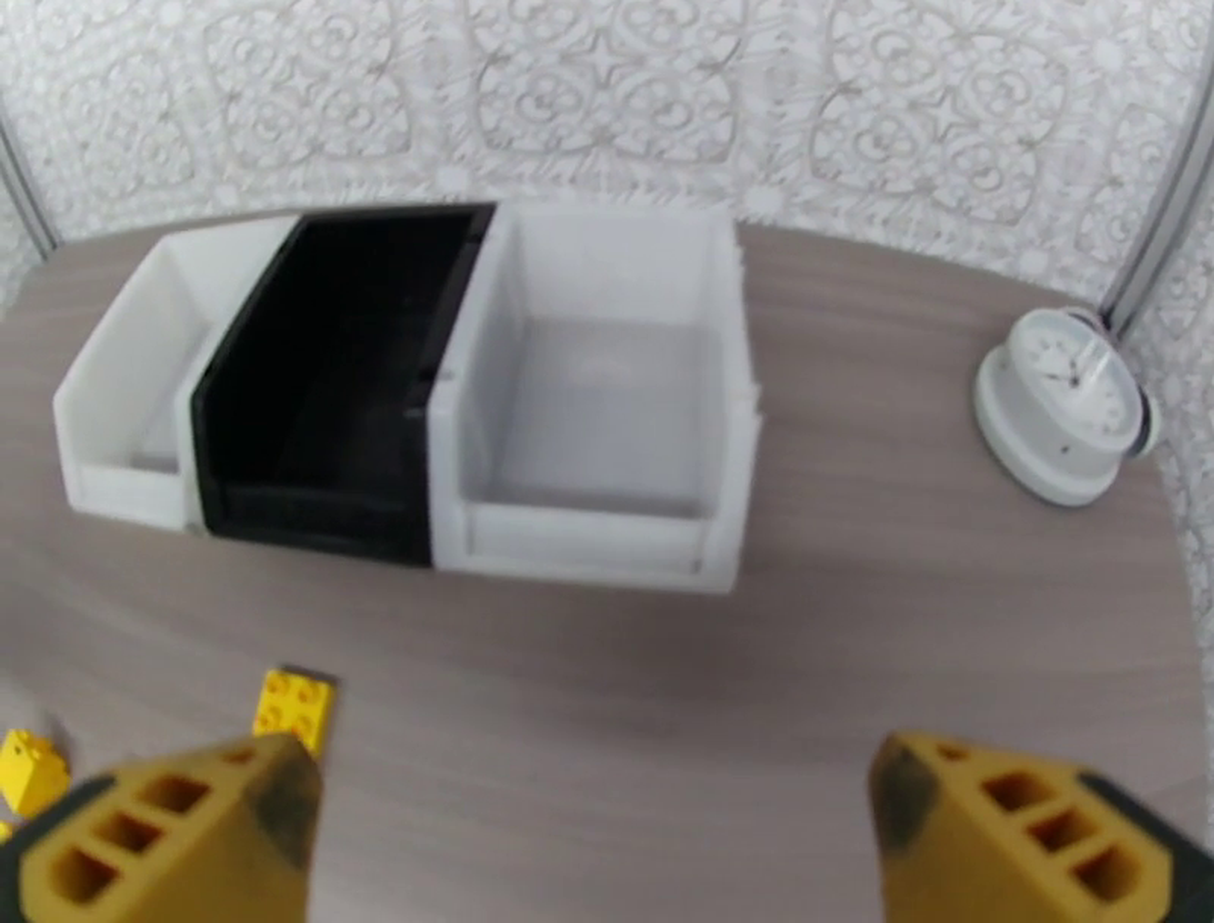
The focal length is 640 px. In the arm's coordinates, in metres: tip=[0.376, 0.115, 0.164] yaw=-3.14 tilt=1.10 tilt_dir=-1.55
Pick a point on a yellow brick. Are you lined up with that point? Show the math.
Yellow brick: pixel (296, 703)
Where the gripper would land, going straight down: (624, 827)
Gap right in the image: about -0.139 m
Gap up in the image: about 0.041 m
Image right, in the arm's axes = (cos(yaw), sin(yaw)) = (cos(-3.14), sin(-3.14)) = (-1.000, -0.002)
Image up, in the arm's axes = (-sin(yaw), cos(yaw)) = (0.002, -1.000)
Move = gap right * image right + gap up * image up = -0.139 * (-1.000, -0.002) + 0.041 * (0.002, -1.000) = (0.139, -0.041) m
Target = tip + move = (0.376, 0.115) + (0.139, -0.041) = (0.515, 0.074) m
Length of the move = sqrt(0.139^2 + (-0.041)^2) = 0.145 m
Lined up (within 0.02 m)? 0.145 >= 0.02, so no
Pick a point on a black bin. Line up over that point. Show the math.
Black bin: pixel (310, 398)
Where the gripper would land, going straight down: (624, 827)
Gap right in the image: about -0.173 m
Gap up in the image: about 0.212 m
Image right, in the arm's axes = (cos(yaw), sin(yaw)) = (cos(-3.14), sin(-3.14)) = (-1.000, -0.002)
Image up, in the arm's axes = (-sin(yaw), cos(yaw)) = (0.002, -1.000)
Move = gap right * image right + gap up * image up = -0.173 * (-1.000, -0.002) + 0.212 * (0.002, -1.000) = (0.173, -0.212) m
Target = tip + move = (0.376, 0.115) + (0.173, -0.212) = (0.549, -0.097) m
Length of the move = sqrt(0.173^2 + (-0.212)^2) = 0.274 m
Lined up to begin with (within 0.02 m)? 0.274 >= 0.02, so no
